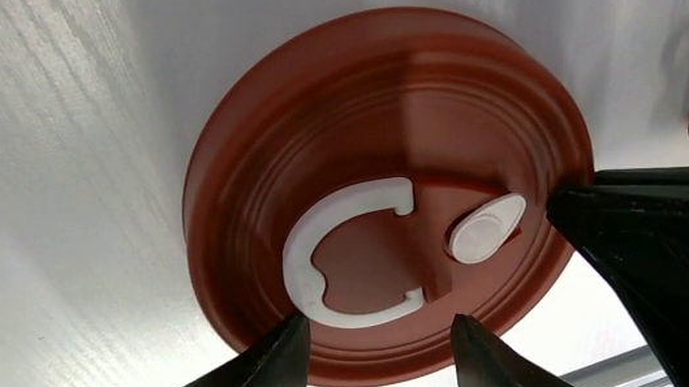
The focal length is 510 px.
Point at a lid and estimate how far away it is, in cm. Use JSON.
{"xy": [375, 171], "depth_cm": 12.3}
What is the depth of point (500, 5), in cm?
12.2
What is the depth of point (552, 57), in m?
0.136
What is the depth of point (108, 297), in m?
0.140
